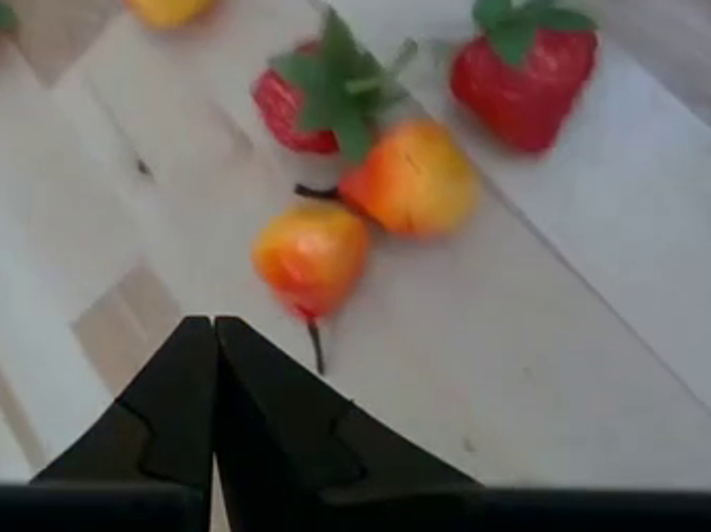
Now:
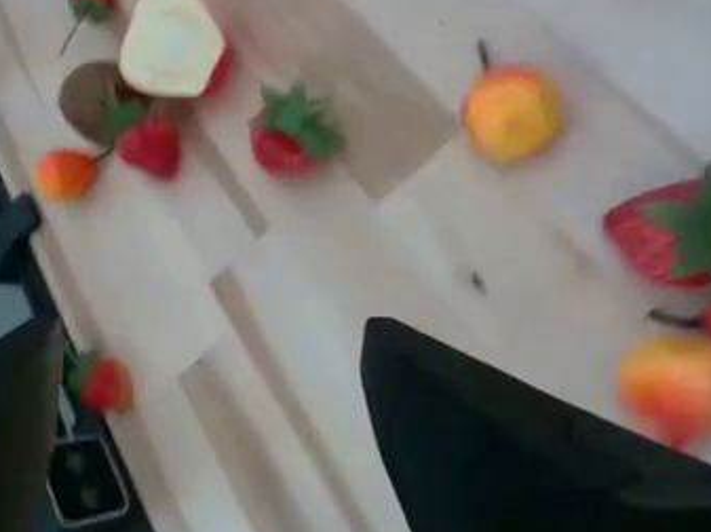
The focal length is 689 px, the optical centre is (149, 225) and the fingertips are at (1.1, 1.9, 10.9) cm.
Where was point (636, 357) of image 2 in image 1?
[270, 229]
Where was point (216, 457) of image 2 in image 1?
out of view
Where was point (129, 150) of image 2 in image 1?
out of view
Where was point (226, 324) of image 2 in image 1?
out of view
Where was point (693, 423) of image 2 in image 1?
[317, 291]
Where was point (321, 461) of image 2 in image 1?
out of view
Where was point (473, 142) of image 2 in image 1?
[132, 7]
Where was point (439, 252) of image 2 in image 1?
[109, 139]
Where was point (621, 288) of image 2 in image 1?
[272, 166]
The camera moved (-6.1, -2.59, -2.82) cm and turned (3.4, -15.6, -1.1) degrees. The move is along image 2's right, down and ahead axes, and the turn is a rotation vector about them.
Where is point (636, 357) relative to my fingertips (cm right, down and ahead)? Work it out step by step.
Match in image 1: (270, 229)
Lens distortion: small
With the camera's turn undone = (270, 229) rotated by (-3.4, 15.6, 1.1) degrees = (479, 277)
Shift in x = 479 - 636 = -157 px
Pixels from centre = 479 - 149 = 330 px
Depth = (focal length · move right - pixels from centre · move ahead) / shift = (689 · (-6.1) - 330 · (-2.82)) / (-157) = (-4202.9 - (-930.6)) / (-157) = -3272.3 / (-157) = 20.8 cm
Right of the camera ≈ 14.9 cm
Down from the camera ≈ 4.0 cm
Offset = (right, down, depth) - fingertips = (14.9, 4.0, 20.8) - (1.1, 1.9, 10.9) = (13.8, 2.1, 9.9) cm
Would closing now pinch that exact spot? no
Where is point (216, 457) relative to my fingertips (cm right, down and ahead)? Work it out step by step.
Match in image 1: out of view, so can't triangulate
Depth by eye ≈ 32.2 cm
Right of the camera = (x - centre x) · depth / focal length = (216 - 149) · 32.2 / 689 = 3.1 cm
Down from the camera = (y - centre y) · depth / focal length = (457 - 225) · 32.2 / 689 = 10.8 cm
Offset = (right, down, depth) - fingertips = (3.1, 10.8, 32.2) - (1.1, 1.9, 10.9) = (2.0, 8.9, 21.3) cm
Would closing now pinch that exact spot? no
